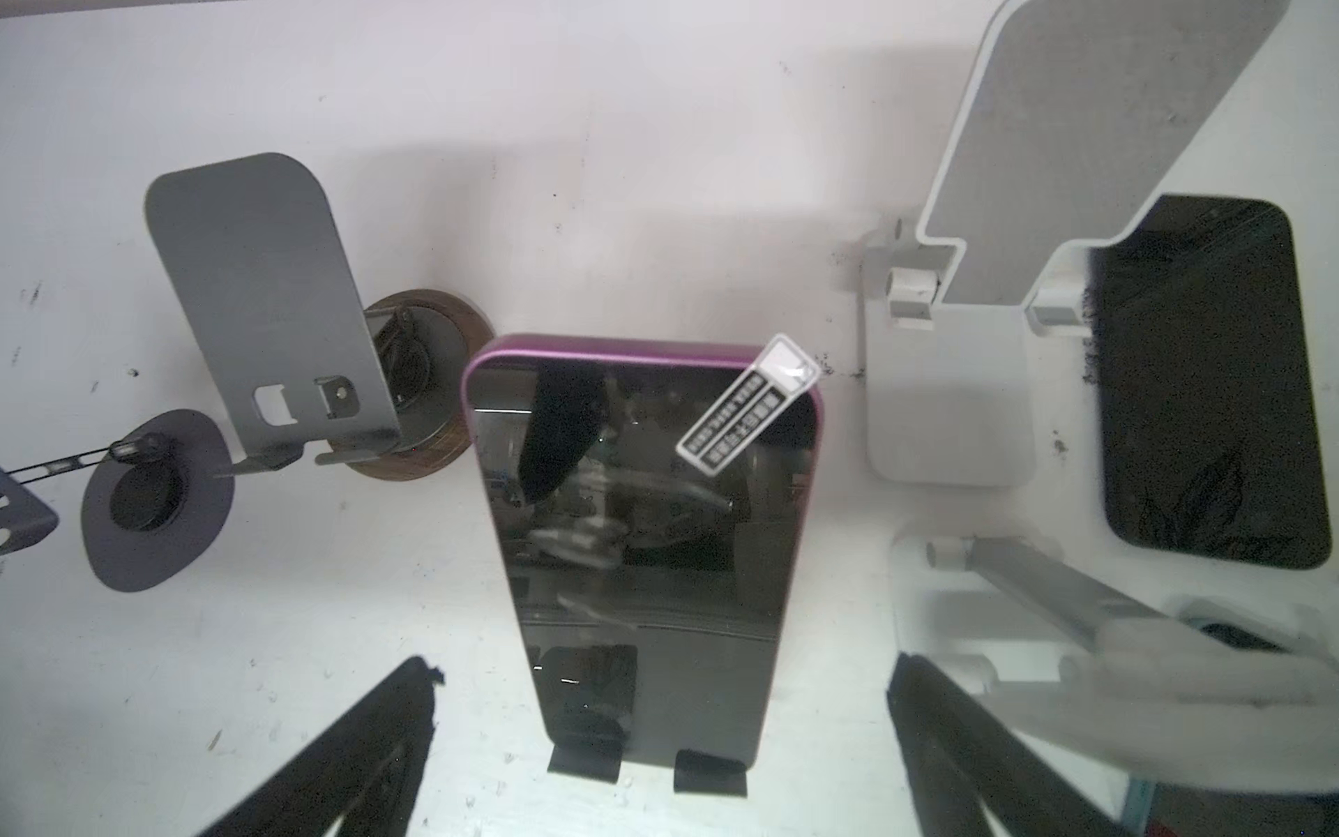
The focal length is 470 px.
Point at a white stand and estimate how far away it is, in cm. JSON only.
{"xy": [1072, 145], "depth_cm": 13.3}
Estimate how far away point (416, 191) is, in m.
0.271
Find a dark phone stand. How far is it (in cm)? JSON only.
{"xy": [713, 771], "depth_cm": 15.8}
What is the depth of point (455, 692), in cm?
20.3
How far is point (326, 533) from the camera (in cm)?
22.7
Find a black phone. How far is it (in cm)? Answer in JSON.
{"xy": [1210, 377], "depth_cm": 19.4}
